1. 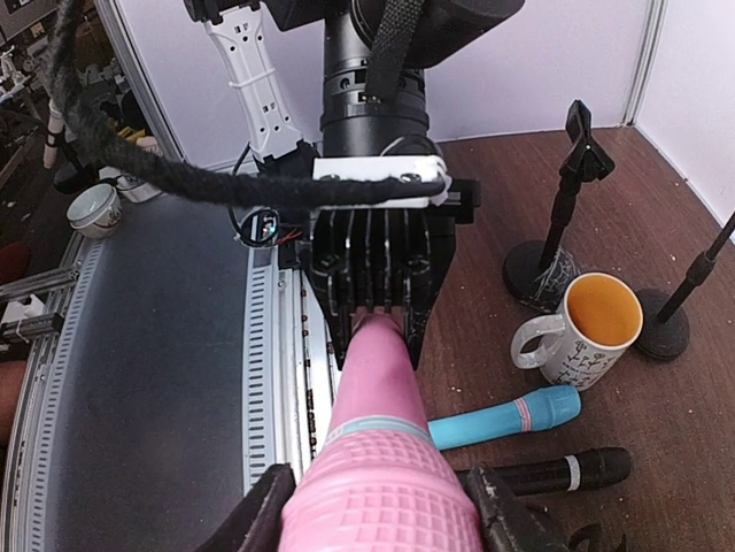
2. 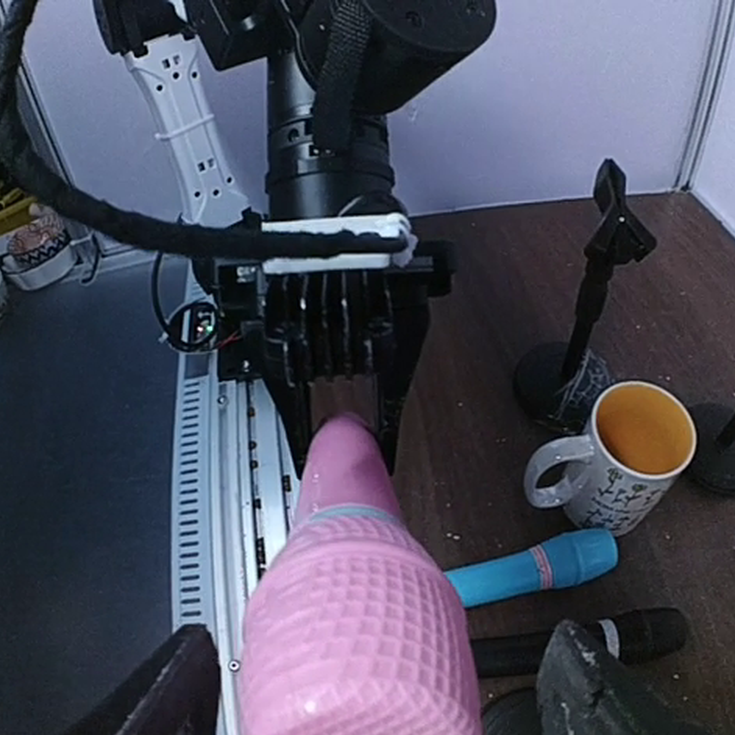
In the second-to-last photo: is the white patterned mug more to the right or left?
Right.
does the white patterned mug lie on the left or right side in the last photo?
Right.
